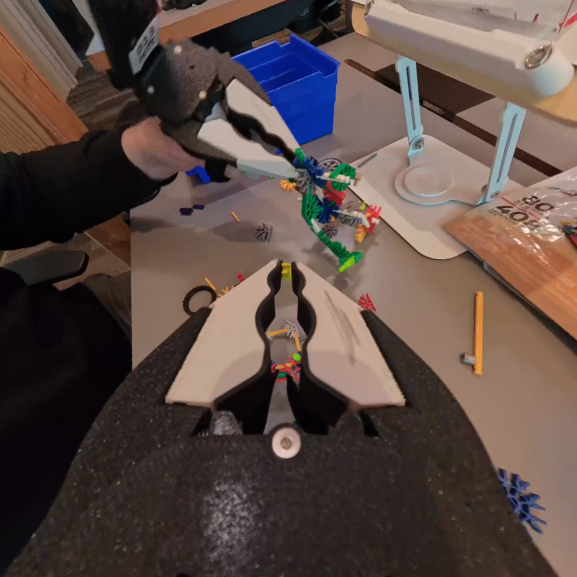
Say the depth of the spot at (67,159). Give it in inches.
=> It's about 11.6 inches away.
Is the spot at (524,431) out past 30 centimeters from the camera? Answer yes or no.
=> No
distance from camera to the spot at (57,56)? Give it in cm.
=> 356.3 centimeters from the camera.
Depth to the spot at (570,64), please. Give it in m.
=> It's roughly 0.146 meters from the lens.
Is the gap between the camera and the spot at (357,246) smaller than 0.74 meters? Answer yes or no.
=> Yes
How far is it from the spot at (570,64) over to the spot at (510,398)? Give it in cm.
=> They're about 23.7 centimeters apart.
